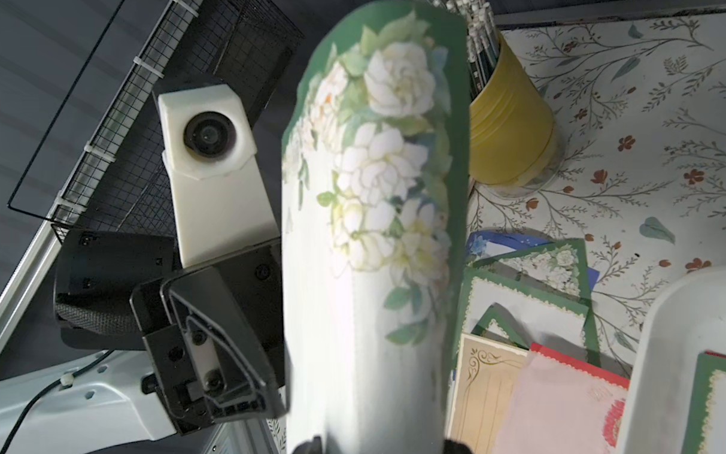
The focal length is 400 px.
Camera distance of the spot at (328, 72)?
74 millimetres
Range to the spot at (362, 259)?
69 millimetres
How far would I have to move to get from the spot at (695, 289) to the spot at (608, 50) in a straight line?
308 millimetres
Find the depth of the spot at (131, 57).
537 millimetres
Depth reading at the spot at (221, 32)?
568 millimetres
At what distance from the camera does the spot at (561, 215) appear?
421 millimetres
